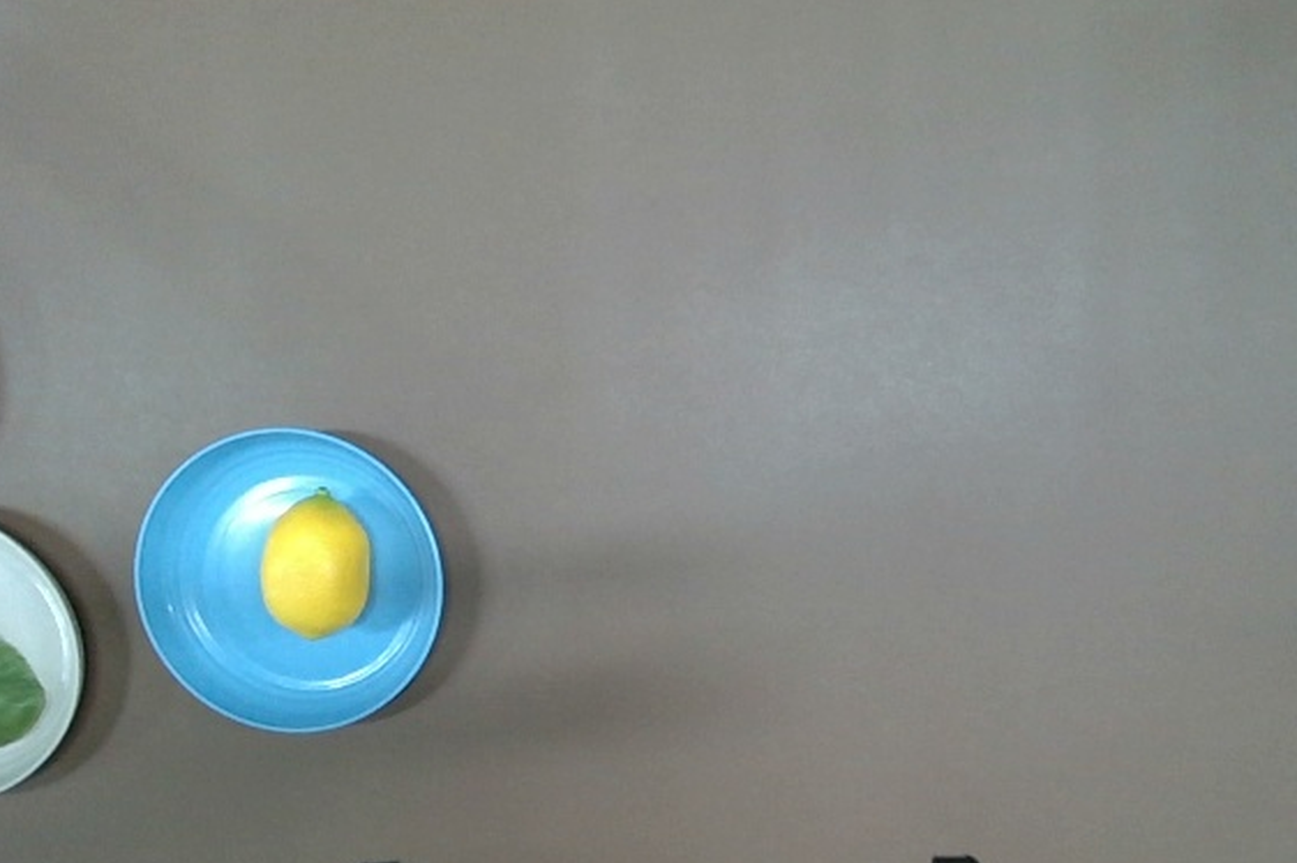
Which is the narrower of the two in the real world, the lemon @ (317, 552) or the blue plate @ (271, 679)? lemon
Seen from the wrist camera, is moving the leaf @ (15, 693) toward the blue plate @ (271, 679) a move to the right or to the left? right
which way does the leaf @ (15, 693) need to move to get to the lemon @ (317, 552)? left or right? right
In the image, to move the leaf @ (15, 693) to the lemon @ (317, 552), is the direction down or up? up
